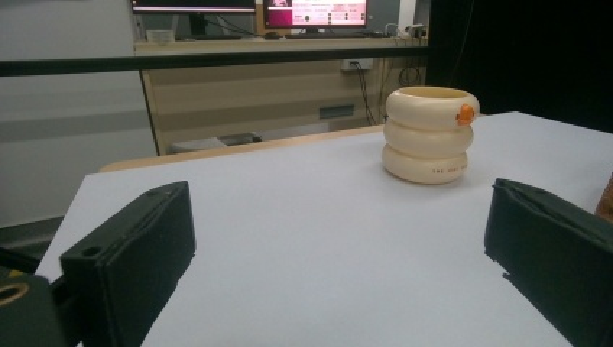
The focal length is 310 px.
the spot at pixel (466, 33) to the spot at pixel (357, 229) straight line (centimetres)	131.6
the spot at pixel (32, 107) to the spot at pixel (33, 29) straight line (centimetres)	27.0
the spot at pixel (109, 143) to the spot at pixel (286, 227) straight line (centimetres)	127.6
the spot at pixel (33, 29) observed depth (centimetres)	104.8
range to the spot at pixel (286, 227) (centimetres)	29.0
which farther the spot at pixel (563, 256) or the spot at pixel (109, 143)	spot at pixel (109, 143)
